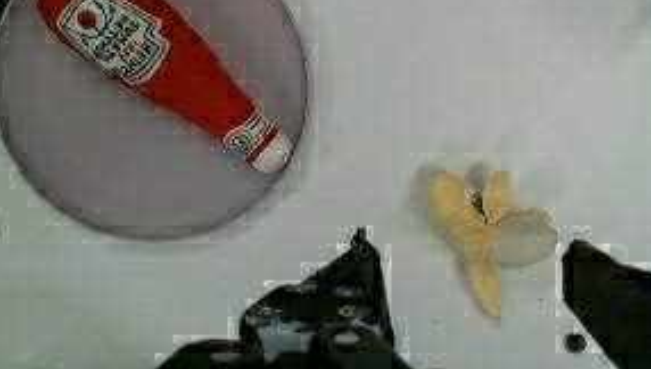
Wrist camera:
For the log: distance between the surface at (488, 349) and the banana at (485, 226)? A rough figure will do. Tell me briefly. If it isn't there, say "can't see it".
Around 10 cm, point to point.
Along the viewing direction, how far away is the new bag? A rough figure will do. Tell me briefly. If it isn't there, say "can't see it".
can't see it
